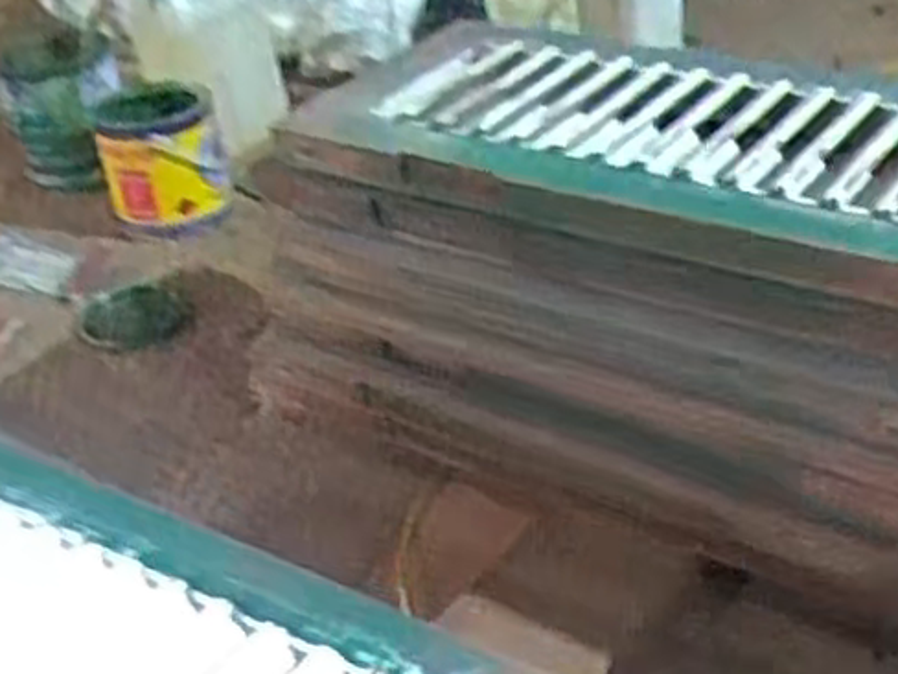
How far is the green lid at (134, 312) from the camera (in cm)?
150.2
